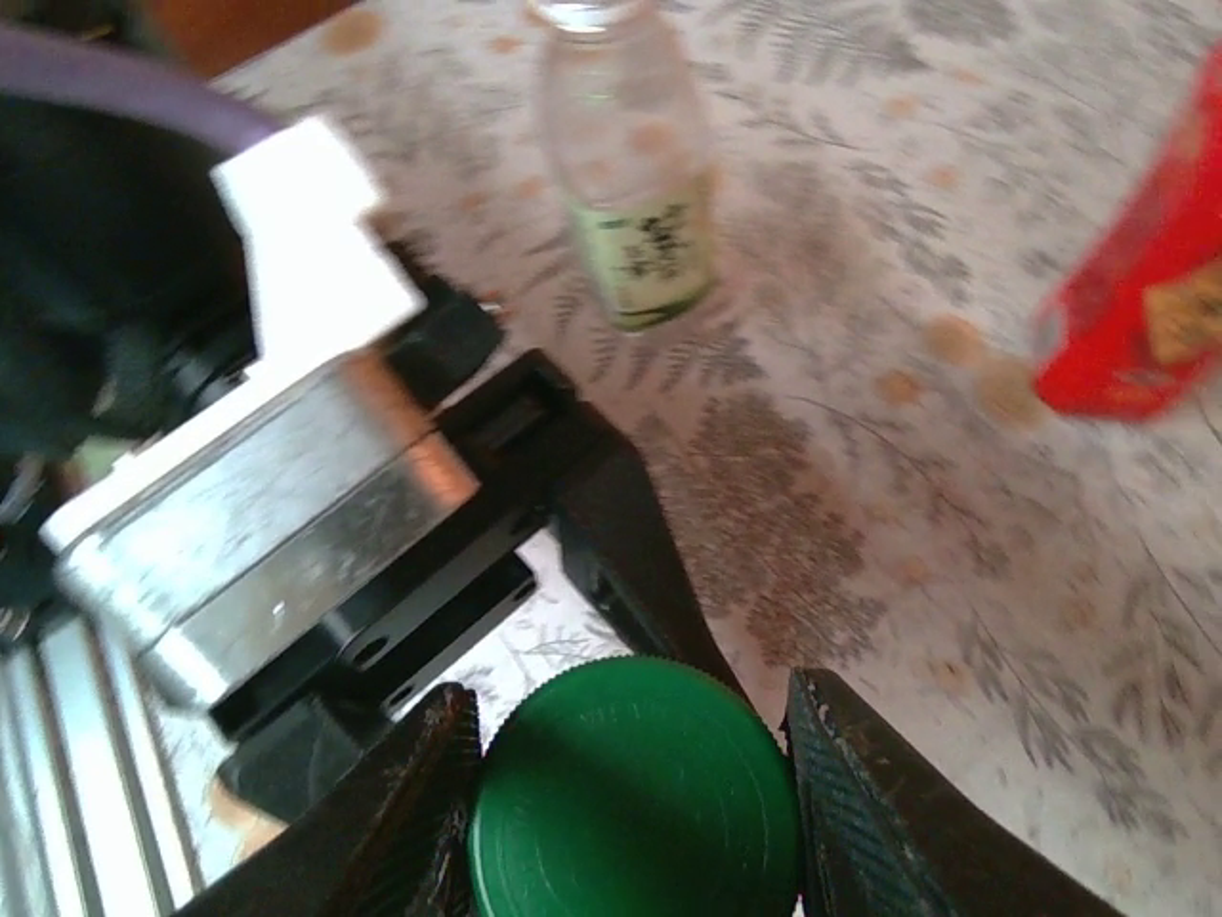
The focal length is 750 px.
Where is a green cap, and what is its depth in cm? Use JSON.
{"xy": [638, 797], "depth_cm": 8.3}
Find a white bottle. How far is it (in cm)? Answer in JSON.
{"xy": [625, 132], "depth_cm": 26.3}
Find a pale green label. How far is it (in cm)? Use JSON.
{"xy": [646, 253], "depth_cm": 31.4}
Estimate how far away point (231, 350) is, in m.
0.16
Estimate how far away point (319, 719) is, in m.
0.13
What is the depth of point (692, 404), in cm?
38.0
